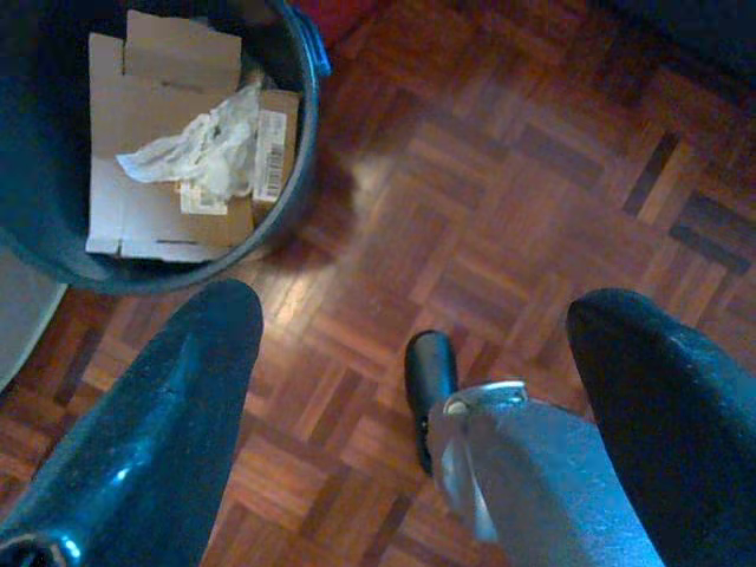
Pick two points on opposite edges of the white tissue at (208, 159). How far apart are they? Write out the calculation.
Actual span ≈ 8.9 cm
Endpoints: (189, 123), (229, 198)
Span in the image = √((229 - 189)² + (198 - 123)²) = 85 px
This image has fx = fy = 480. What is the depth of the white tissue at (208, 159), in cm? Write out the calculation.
Depth = focal length × actual span / span in the image = 480 × 8.9 / 85 = 50.3 cm
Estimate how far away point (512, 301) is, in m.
0.66
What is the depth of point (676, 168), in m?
0.65
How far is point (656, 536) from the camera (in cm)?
7.5
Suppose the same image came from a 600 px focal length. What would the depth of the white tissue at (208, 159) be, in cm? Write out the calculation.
Depth = focal length × actual span / span in the image = 600 × 8.9 / 85 = 62.8 cm
